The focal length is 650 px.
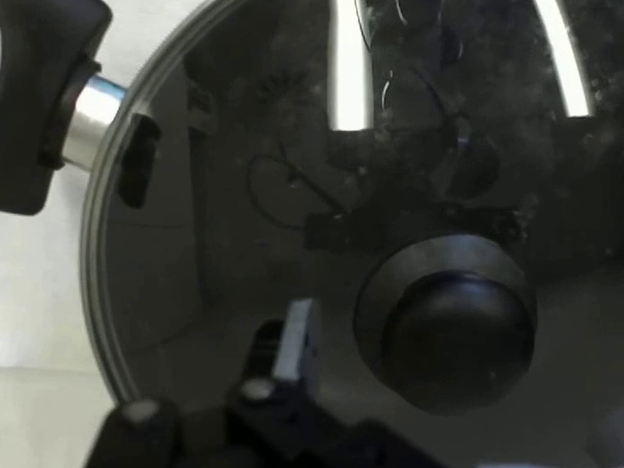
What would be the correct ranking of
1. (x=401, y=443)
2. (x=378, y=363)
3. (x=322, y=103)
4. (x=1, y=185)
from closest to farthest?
1. (x=401, y=443)
2. (x=378, y=363)
3. (x=322, y=103)
4. (x=1, y=185)

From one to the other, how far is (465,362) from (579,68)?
97mm

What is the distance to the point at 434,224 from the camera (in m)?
0.20

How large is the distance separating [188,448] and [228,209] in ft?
0.39

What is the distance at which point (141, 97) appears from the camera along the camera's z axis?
21.9 cm

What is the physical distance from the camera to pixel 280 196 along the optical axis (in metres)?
0.21

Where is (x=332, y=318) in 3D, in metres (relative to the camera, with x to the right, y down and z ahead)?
(0.007, 0.028, 0.218)

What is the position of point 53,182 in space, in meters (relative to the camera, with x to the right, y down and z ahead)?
(-0.128, -0.025, 0.340)

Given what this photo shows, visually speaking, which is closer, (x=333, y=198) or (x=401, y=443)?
(x=401, y=443)

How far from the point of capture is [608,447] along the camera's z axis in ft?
0.76

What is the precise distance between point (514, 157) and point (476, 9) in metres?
0.05

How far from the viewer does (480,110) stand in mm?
199

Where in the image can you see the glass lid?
(425, 193)

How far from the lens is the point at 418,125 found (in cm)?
20.2

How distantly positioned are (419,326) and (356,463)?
9.1 cm

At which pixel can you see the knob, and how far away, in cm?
(458, 342), 17.7 cm

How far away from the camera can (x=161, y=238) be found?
0.23 metres

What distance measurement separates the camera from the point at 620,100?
0.20 metres

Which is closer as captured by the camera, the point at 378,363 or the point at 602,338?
the point at 378,363
